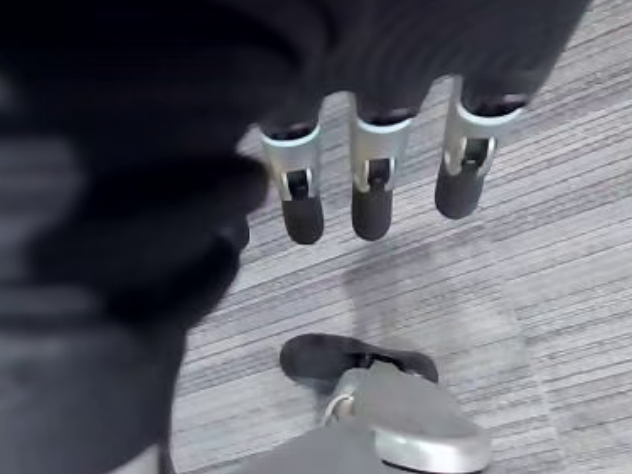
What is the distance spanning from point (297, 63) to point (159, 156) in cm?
2.5

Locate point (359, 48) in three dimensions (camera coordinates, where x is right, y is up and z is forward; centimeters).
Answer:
(0.7, 3.0, 9.0)

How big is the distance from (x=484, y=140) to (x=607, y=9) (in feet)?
1.84

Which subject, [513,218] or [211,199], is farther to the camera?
[513,218]

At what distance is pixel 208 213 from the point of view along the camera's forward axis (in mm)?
65

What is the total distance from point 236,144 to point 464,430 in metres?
0.30

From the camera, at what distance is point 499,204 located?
0.62 m

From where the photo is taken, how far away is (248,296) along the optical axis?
25.41 inches

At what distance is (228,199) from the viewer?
0.07 m

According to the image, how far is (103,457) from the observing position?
2.37 inches

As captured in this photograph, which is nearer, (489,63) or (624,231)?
(489,63)

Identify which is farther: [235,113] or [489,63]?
[489,63]

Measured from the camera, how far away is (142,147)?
0.183 feet

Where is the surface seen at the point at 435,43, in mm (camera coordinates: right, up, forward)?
(20, 32, 94)

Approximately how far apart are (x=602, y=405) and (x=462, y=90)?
55.0 cm

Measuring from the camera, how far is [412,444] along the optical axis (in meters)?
0.30

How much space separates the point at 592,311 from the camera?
58.2 cm

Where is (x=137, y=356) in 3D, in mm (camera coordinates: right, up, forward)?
(-20, -14, 59)

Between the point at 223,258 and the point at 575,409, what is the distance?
0.61m

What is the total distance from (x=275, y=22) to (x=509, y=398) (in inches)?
23.79

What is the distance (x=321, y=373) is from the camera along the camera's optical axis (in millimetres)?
599

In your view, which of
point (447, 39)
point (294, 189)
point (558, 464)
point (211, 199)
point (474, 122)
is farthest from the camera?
point (558, 464)

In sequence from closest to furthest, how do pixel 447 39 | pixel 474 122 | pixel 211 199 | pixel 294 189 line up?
pixel 211 199 → pixel 447 39 → pixel 474 122 → pixel 294 189
